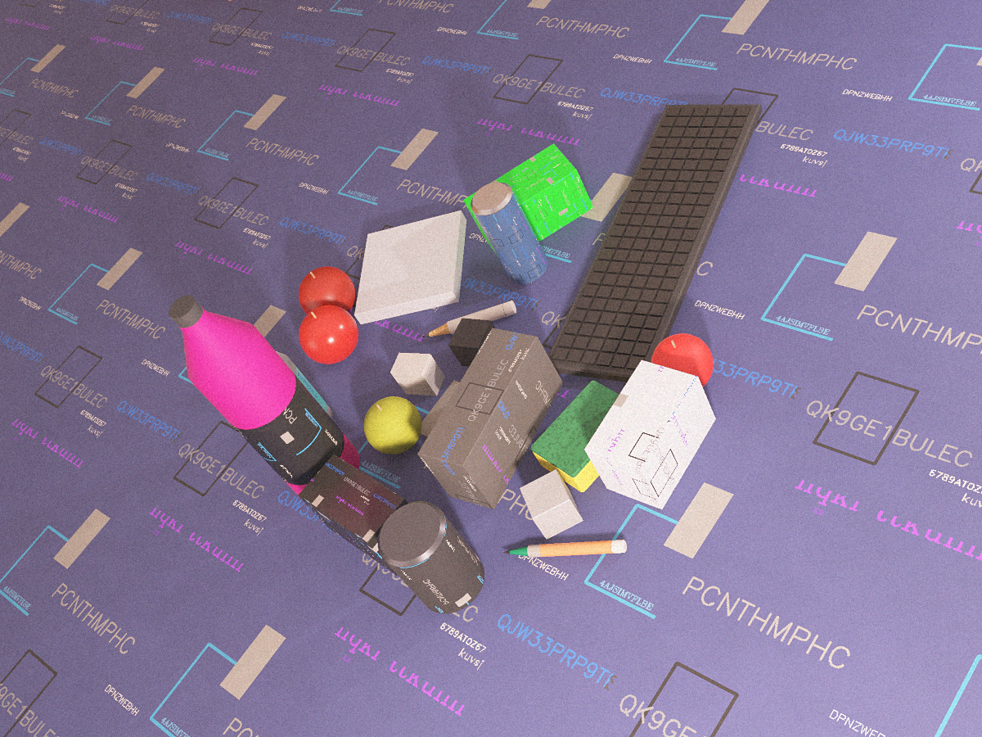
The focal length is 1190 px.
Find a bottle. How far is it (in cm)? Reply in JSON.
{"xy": [259, 394], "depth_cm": 124.9}
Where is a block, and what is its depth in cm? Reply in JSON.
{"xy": [417, 373], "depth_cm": 139.5}
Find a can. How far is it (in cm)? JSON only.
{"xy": [431, 557], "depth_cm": 115.2}
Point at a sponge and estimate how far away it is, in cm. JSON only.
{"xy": [574, 436], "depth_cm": 126.0}
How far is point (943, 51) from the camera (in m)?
1.451
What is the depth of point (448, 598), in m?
1.202
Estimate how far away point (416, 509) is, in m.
1.185
